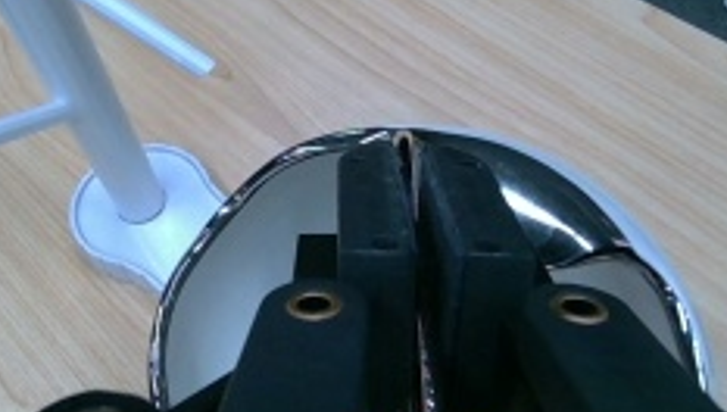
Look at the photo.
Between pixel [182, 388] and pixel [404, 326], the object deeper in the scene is pixel [182, 388].
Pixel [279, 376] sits 6.3 cm from the camera.
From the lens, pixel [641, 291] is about 14.9 cm away.
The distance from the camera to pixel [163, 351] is 16.9 cm.
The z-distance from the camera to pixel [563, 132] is 30.2 cm.
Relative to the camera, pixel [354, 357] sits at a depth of 6.6 cm.
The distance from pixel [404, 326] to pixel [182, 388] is 11.2 cm.
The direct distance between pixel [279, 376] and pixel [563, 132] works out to 26.3 cm.
